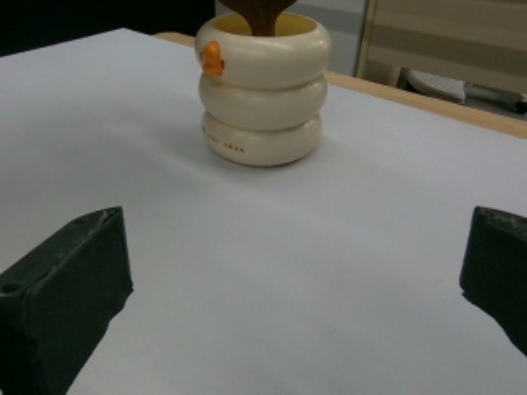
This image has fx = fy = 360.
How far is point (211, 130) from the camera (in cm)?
28.6
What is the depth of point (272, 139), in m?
0.272
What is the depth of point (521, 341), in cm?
7.7
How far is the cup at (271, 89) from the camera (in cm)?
27.1
